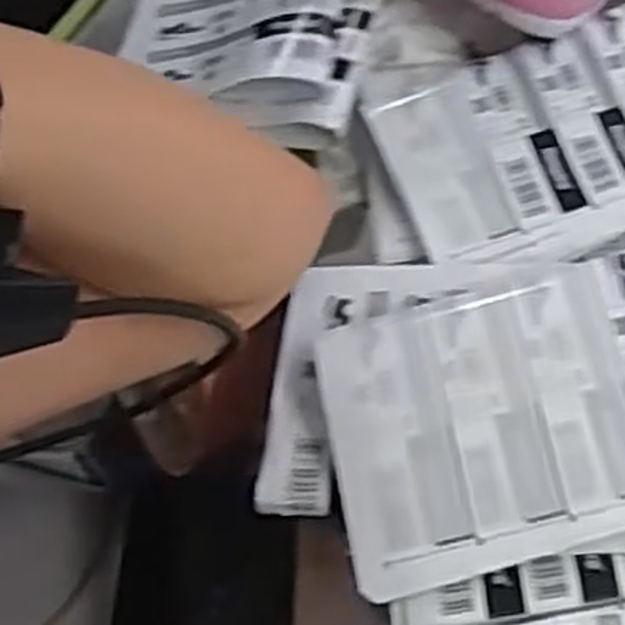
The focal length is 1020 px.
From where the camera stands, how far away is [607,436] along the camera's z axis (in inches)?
18.35

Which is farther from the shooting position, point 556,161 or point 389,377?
point 556,161

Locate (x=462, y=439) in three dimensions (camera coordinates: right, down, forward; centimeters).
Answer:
(7.1, 6.0, 48.0)

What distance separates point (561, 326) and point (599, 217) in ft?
0.309

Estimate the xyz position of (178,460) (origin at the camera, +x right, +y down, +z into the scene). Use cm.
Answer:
(-8.7, 9.7, 70.3)

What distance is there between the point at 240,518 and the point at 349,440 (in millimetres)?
502

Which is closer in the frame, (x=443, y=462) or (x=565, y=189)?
(x=443, y=462)

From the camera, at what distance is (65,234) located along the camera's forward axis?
0.949ft

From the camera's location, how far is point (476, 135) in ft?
1.897

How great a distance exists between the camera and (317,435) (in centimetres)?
51.9

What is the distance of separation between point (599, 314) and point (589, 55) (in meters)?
0.183

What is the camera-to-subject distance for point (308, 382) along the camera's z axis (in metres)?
0.532

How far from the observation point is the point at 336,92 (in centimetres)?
58.7

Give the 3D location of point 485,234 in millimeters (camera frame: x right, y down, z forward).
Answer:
(96, -43, 557)

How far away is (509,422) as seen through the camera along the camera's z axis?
1.570ft

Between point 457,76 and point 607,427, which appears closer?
point 607,427

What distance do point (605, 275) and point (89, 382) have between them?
0.272m

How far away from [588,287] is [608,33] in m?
0.184

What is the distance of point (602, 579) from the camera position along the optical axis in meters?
0.456

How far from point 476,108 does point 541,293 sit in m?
0.135

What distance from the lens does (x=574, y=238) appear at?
0.548 m
